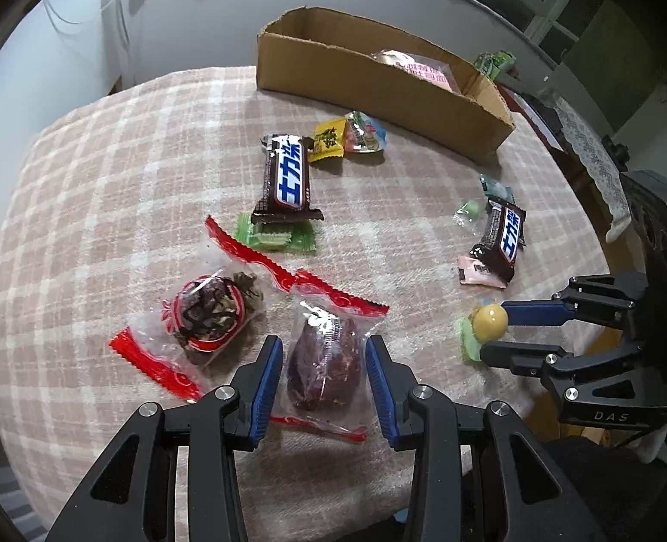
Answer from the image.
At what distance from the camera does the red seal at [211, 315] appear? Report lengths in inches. About 4.0 inches.
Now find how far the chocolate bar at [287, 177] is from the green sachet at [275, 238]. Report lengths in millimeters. About 38 millimeters.
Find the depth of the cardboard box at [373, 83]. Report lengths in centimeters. About 18.4 centimeters.
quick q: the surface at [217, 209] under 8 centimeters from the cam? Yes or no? No.
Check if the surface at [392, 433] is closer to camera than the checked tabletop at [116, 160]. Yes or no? Yes.
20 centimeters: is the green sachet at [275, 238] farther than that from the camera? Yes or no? No.
